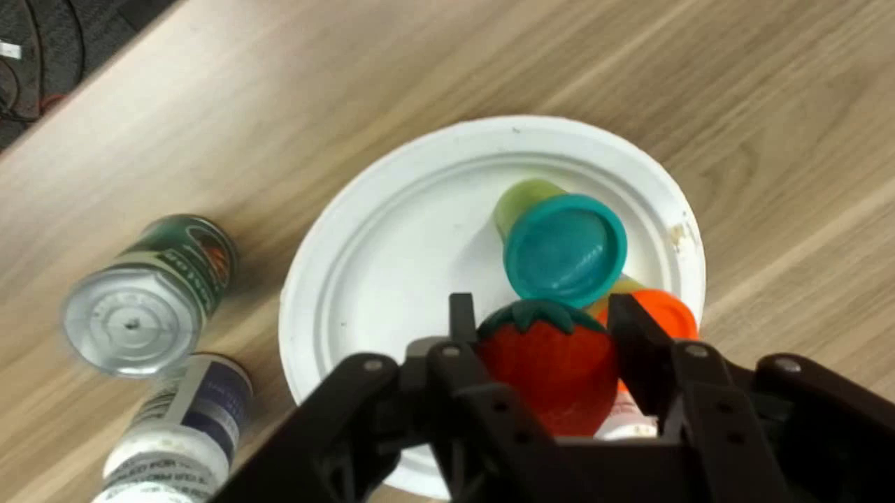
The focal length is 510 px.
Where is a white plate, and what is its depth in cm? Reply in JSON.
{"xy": [402, 246], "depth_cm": 25.1}
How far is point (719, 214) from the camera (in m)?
0.277
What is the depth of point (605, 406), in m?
0.146
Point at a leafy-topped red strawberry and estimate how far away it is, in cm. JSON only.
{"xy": [545, 350], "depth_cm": 14.2}
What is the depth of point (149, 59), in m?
0.209
